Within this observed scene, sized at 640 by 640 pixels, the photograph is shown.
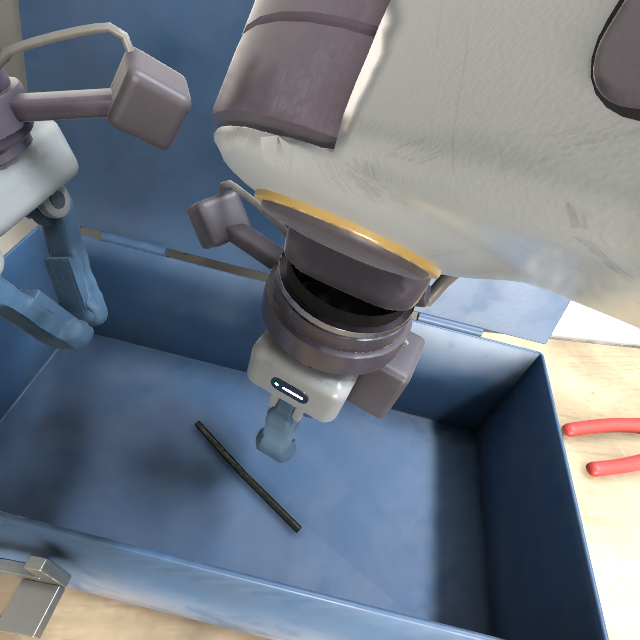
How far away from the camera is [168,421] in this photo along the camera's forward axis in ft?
1.250

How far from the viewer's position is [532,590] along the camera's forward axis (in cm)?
28.2

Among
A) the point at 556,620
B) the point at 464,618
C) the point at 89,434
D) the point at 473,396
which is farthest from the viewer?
the point at 473,396

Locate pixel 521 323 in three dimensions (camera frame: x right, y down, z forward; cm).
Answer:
(15.2, 0.3, 34.1)

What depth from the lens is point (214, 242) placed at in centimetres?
23.0

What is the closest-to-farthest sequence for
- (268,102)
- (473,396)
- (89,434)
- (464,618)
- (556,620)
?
1. (268,102)
2. (556,620)
3. (464,618)
4. (89,434)
5. (473,396)

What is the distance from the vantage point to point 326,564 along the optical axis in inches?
12.86

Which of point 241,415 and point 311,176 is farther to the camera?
point 241,415

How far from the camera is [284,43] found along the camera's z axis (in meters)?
0.064

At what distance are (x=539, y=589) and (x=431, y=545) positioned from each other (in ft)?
0.289

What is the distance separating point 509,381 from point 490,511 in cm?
10.5

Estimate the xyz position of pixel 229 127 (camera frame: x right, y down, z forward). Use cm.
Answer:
(-1.5, -3.1, 7.3)

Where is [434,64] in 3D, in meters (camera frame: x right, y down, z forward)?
(0.012, -0.026, 0.047)

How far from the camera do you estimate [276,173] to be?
7.0 centimetres

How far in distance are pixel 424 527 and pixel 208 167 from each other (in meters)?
0.316

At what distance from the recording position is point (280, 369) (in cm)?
19.8

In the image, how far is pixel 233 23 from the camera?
269 mm

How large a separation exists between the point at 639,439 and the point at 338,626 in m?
0.389

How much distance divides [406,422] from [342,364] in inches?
10.13

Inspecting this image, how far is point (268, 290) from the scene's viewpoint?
19.8 cm

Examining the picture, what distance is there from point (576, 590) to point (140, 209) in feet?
1.196

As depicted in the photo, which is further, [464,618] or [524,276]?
[464,618]
